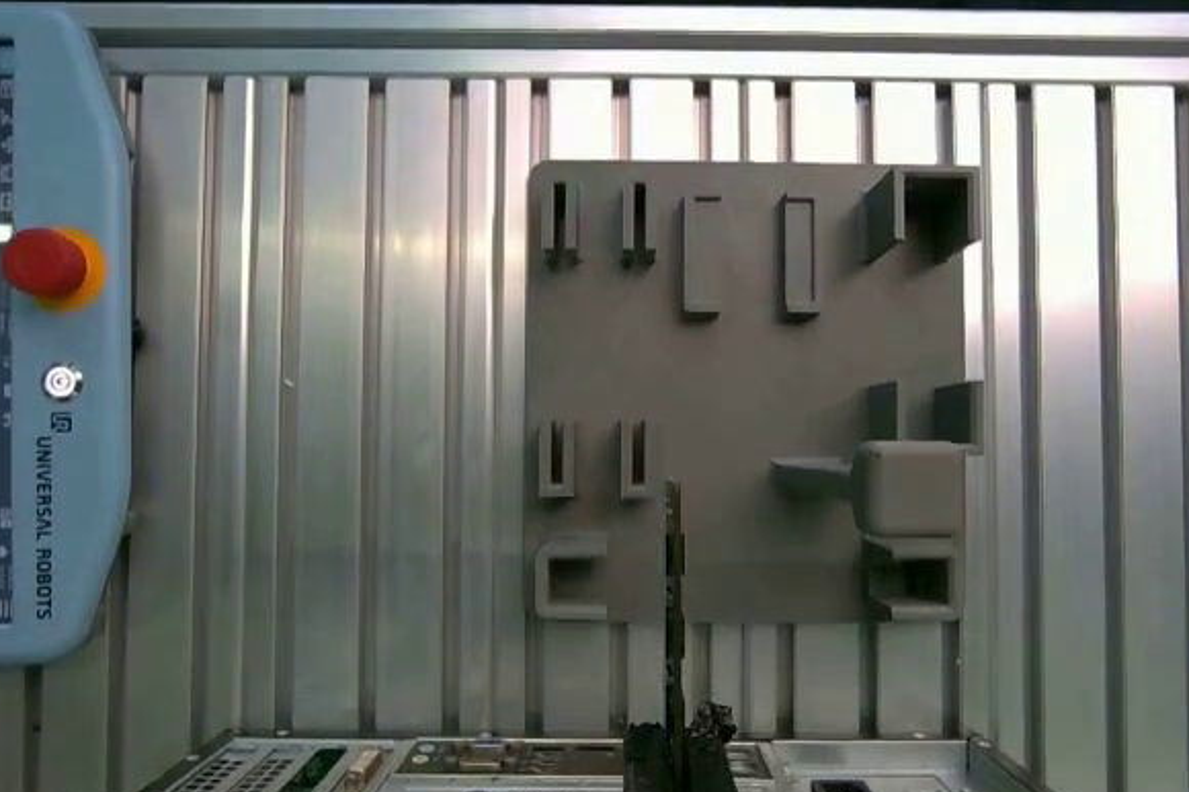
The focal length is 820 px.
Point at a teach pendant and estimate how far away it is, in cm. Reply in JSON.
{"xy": [42, 327], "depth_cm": 35.1}
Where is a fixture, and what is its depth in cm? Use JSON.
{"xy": [745, 392], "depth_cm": 38.0}
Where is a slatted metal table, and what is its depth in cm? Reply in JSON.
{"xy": [339, 431], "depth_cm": 38.5}
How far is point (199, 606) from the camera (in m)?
0.381
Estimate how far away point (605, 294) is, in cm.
38.0
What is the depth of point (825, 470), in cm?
29.4
